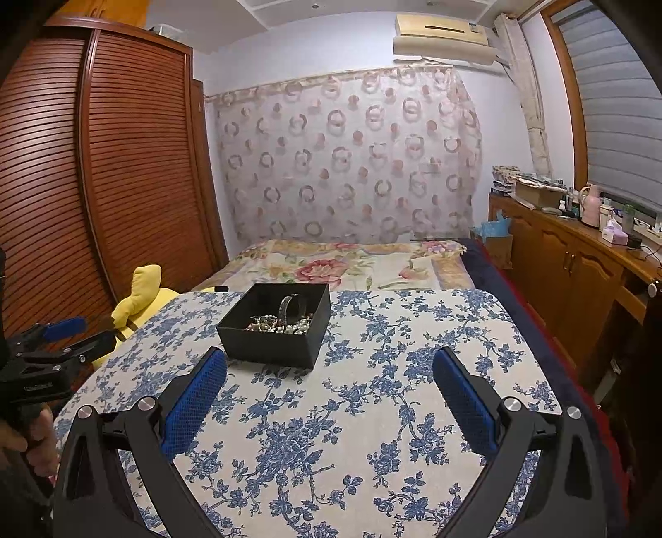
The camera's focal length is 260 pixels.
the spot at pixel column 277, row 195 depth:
216.9 centimetres
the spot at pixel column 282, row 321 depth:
34.9 centimetres
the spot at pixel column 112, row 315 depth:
50.8 centimetres
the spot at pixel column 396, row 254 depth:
135.3 centimetres
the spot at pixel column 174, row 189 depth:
105.5 centimetres
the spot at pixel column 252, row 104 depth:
181.5 centimetres
